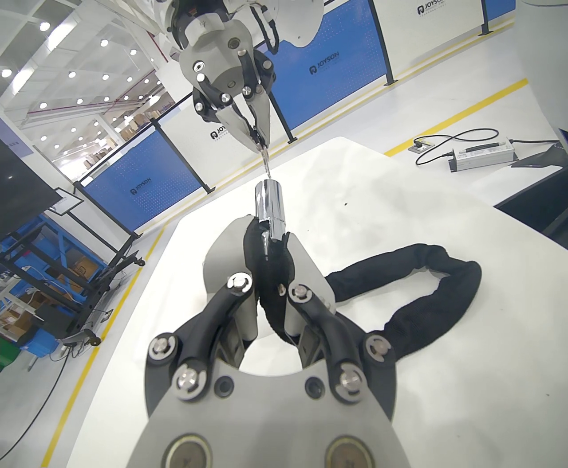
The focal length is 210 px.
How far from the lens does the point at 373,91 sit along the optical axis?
264.4cm

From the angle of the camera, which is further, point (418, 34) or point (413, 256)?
point (418, 34)

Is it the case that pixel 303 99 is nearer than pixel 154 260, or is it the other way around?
pixel 154 260

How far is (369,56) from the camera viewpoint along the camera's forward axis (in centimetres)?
244.7

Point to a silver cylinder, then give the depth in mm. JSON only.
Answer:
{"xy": [270, 207], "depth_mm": 129}

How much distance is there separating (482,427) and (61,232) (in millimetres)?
3509

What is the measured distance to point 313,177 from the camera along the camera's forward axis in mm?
501

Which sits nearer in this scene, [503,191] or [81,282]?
[503,191]

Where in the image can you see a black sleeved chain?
(444, 302)

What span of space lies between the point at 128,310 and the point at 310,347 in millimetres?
2285

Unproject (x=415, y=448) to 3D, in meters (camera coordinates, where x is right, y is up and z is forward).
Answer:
(0.096, -0.140, 0.127)

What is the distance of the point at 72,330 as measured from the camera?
5.887ft

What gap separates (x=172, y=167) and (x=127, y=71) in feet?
10.724

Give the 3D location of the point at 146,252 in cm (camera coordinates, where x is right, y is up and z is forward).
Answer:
(-168.0, -19.1, 280.9)

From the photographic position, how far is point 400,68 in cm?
261.2

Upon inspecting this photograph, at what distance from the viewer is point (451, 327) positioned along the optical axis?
0.548 ft

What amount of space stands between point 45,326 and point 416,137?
3.314 metres

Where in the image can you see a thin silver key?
(265,161)

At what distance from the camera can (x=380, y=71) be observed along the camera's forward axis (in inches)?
100.38

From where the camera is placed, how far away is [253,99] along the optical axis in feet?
0.632
